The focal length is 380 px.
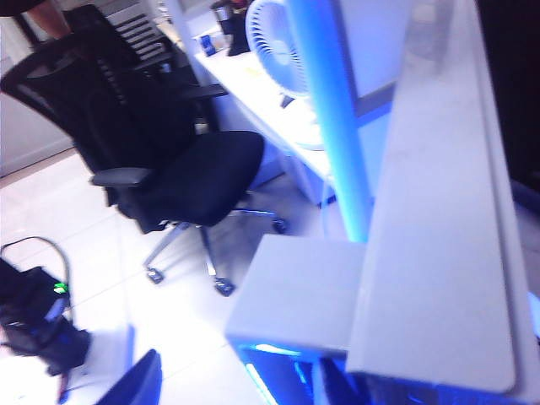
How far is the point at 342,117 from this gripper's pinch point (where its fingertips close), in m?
0.426

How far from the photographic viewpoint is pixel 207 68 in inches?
50.44

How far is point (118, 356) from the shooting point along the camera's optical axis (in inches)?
19.35

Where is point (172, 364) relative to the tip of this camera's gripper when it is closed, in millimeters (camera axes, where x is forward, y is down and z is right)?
(1151, 492, -322)

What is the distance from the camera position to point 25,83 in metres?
1.110

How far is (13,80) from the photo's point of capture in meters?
1.095

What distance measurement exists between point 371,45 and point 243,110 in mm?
663

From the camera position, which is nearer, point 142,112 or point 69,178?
point 142,112

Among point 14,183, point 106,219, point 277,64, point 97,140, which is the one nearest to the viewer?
point 277,64

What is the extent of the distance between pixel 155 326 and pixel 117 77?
2.841 ft

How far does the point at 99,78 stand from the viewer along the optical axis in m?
1.277

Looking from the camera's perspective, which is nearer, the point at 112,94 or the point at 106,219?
the point at 112,94

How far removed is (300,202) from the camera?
5.347 feet

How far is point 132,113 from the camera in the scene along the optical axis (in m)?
1.303

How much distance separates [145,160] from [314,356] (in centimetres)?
131.8

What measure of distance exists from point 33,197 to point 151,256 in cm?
140.4

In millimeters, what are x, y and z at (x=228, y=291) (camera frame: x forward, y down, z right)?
(1394, 328, -170)

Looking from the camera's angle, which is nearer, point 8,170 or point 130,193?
point 130,193

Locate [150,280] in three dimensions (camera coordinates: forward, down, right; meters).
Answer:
(1.525, 0.314, -0.492)

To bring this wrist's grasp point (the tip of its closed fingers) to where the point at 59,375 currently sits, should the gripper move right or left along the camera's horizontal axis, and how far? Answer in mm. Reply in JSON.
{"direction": "left", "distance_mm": 267}

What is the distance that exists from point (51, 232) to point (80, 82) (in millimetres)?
1178

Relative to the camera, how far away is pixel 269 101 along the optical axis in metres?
0.920

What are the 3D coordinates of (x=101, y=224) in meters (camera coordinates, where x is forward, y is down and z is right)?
(1.985, 0.121, -0.892)

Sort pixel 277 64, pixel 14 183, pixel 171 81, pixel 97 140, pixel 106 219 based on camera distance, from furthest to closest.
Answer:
pixel 14 183
pixel 106 219
pixel 171 81
pixel 97 140
pixel 277 64

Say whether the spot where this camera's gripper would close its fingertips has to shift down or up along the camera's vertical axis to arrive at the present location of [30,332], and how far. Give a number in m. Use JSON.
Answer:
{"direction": "down", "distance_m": 0.116}

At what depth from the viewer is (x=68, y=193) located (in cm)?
235.5

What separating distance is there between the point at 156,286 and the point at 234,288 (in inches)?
13.73
